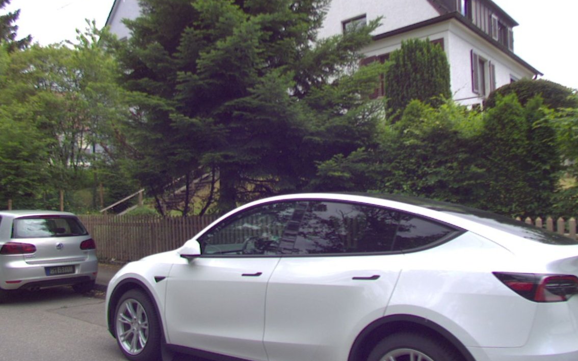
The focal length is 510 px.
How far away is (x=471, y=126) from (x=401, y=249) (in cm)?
527

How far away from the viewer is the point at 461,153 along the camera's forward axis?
823 cm

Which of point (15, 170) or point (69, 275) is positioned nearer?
point (69, 275)

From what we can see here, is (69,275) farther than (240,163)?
No

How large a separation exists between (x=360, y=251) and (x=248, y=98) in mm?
5508

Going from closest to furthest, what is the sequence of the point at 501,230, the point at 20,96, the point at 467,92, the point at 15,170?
1. the point at 501,230
2. the point at 15,170
3. the point at 467,92
4. the point at 20,96

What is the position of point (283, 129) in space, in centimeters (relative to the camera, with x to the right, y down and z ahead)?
(-11, -85, 873)

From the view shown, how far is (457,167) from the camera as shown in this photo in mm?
8553

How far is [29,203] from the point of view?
16933mm

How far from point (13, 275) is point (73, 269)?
906 mm

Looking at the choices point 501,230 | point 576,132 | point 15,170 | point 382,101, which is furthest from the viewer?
point 15,170

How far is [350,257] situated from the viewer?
11.6ft

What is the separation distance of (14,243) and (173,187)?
3785 millimetres

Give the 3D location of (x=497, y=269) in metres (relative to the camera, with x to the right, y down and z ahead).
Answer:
(1.20, 0.50, 2.98)

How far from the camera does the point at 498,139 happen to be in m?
7.77

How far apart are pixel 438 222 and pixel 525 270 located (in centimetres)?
63

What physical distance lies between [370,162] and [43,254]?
5698 millimetres

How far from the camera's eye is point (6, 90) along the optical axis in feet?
70.2

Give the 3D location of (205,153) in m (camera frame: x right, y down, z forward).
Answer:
(-1.49, -0.46, 9.06)

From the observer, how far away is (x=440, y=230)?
3219mm

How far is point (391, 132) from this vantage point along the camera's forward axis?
9.33 meters

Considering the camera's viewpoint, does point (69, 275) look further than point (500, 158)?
Yes

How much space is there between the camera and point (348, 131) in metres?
9.22
